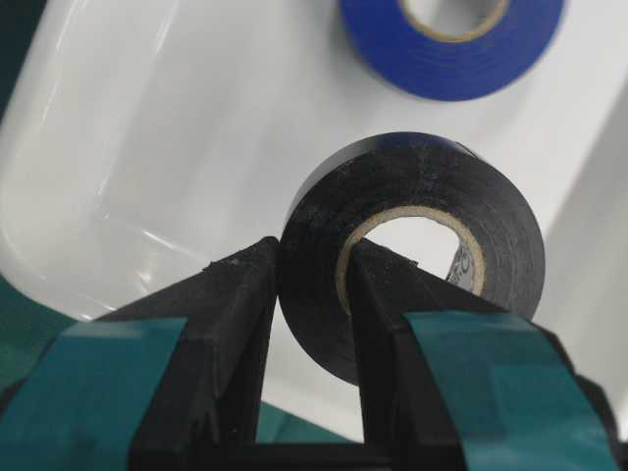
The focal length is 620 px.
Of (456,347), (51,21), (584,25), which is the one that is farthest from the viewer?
(584,25)

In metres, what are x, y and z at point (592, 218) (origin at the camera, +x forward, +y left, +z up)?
(0.236, -0.109, 0.005)

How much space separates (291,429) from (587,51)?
0.596 feet

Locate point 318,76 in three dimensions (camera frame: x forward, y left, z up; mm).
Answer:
(229, -5, 57)

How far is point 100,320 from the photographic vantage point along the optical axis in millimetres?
103

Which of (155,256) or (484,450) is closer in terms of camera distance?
(484,450)

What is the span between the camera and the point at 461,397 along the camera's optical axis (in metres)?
0.083

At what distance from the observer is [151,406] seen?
7.9 centimetres

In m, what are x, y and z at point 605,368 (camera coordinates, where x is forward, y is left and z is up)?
(0.215, -0.104, -0.047)

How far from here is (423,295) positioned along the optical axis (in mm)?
115

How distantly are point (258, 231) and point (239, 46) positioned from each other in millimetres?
69

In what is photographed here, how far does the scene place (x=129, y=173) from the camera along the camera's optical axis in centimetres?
23.5

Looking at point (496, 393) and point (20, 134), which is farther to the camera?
point (20, 134)

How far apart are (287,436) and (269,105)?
0.129 m

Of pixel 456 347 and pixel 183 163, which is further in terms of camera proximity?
pixel 183 163

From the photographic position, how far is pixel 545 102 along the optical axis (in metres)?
0.230

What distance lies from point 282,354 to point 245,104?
0.304 ft

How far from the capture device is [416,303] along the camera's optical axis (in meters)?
0.110

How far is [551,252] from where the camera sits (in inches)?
9.39

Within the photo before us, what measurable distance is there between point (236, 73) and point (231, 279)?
124 millimetres

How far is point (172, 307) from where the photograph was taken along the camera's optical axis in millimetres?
109

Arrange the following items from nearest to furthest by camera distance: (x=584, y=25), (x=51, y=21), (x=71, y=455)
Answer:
(x=71, y=455)
(x=51, y=21)
(x=584, y=25)

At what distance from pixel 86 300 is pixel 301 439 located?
10.4 centimetres
